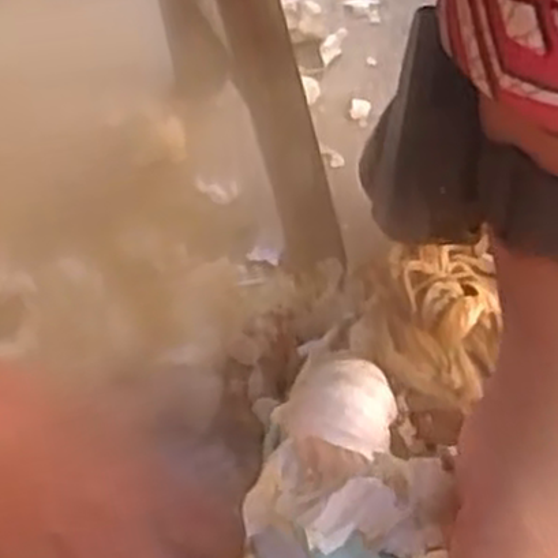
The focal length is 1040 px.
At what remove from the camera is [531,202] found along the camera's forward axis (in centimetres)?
26.7

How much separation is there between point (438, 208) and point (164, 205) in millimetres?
324

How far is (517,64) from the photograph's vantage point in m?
0.246

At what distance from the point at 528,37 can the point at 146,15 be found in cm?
44.6

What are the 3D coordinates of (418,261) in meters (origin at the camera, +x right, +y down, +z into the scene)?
(0.054, -0.007, 0.398)

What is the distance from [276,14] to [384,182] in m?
0.170

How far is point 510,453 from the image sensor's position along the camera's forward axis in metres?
0.290

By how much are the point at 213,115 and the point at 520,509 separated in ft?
1.319

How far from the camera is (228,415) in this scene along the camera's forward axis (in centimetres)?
48.7

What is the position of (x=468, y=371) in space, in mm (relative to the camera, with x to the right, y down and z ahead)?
(69, 34, 369)

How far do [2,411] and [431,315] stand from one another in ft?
0.538

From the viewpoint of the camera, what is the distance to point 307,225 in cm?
51.3

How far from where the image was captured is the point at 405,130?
0.311m

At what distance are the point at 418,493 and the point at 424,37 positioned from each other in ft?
0.489

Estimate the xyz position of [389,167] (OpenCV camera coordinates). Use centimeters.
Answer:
(3.4, -3.4, 32.1)

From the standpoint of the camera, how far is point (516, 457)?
0.288 m

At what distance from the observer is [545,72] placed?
241mm

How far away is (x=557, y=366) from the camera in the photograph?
0.278 m
